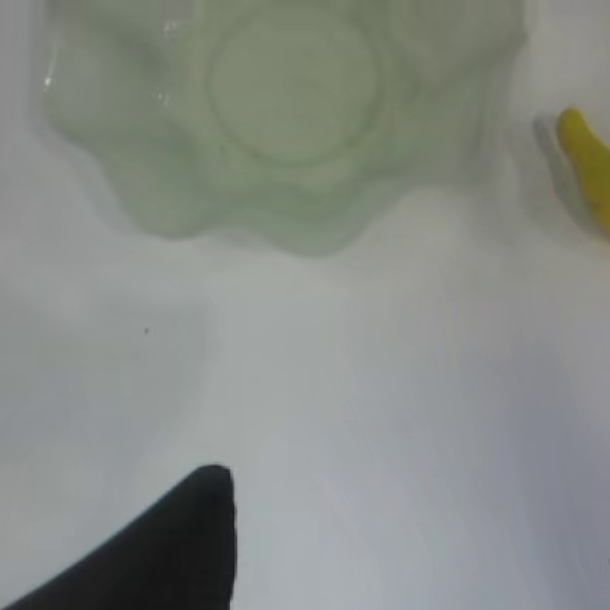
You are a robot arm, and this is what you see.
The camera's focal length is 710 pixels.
What's the left-right separation from the fingertips to the pale green plate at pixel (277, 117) (mm)? 75 to the left
how far away is the pale green plate from the camera in this shot
(in mm) 376
